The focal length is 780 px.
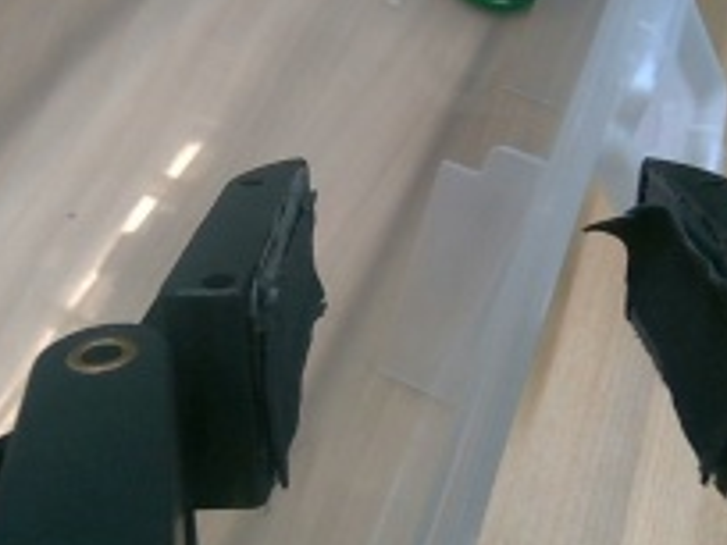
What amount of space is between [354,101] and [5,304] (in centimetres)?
12.4

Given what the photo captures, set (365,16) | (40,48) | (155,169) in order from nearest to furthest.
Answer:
(155,169) < (40,48) < (365,16)

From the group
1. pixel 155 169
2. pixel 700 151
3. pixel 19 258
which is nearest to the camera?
pixel 700 151

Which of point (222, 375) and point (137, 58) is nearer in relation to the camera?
point (222, 375)

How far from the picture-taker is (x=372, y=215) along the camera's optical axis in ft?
0.787

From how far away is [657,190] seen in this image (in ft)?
0.348

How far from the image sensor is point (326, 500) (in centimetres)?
19.5

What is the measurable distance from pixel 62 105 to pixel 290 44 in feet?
0.257

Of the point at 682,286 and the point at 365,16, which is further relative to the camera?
the point at 365,16

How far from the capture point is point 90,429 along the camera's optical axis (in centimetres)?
6.7

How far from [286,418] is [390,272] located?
14.3cm

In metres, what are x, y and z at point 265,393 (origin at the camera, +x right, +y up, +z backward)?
(-0.010, -0.013, -0.083)

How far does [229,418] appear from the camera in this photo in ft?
0.272

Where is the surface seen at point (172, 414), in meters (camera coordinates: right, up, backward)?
(-0.016, -0.012, -0.069)

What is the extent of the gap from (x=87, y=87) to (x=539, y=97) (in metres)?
0.154

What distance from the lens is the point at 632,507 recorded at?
203 mm

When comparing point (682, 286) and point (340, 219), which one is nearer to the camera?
point (682, 286)

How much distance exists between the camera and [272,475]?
87 millimetres

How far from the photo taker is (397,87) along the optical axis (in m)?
0.269

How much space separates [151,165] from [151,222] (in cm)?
2.1

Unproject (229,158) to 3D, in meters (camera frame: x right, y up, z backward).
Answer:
(-0.041, 0.036, -0.244)

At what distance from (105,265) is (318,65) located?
4.03 inches

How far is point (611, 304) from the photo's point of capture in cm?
23.4
